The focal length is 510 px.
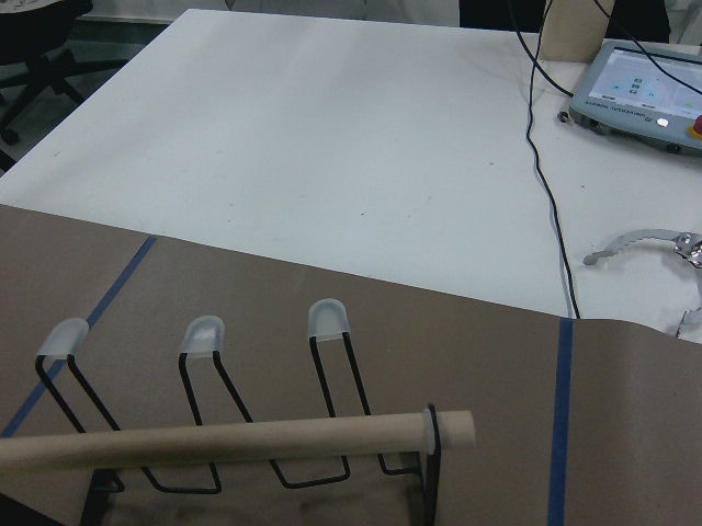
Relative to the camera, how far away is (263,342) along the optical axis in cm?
43.1

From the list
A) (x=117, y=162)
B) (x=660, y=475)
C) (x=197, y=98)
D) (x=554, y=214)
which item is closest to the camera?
(x=660, y=475)

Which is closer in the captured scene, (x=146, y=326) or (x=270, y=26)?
(x=146, y=326)

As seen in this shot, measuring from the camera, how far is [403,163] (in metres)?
0.730

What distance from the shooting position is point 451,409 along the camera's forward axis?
38.1 cm

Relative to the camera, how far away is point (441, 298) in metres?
0.446

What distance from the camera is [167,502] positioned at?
35.1cm

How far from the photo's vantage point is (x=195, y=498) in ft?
1.157

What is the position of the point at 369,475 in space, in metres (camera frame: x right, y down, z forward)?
(0.012, 0.145, 0.354)

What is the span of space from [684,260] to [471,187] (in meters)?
0.263

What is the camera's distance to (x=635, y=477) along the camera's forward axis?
1.117ft

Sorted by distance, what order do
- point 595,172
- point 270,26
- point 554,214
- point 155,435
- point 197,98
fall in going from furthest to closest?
1. point 270,26
2. point 197,98
3. point 595,172
4. point 554,214
5. point 155,435

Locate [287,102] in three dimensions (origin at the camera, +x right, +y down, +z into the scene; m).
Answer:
(-0.107, -0.274, 0.856)

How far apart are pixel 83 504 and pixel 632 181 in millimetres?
696

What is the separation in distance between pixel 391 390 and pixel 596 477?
5.94 inches

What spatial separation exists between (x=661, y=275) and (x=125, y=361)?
55.9 centimetres

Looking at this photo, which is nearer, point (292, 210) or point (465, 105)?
point (292, 210)

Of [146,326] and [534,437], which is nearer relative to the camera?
[534,437]

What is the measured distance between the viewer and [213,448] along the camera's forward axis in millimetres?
197

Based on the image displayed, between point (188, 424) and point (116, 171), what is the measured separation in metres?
0.510

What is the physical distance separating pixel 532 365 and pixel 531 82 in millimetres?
598

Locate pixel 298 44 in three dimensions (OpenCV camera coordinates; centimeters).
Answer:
(-10.1, -42.7, 98.2)

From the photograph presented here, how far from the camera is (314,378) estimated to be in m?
0.406
